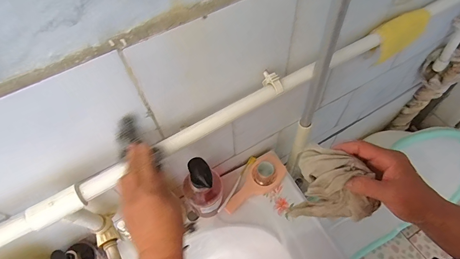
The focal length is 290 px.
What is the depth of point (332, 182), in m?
0.36
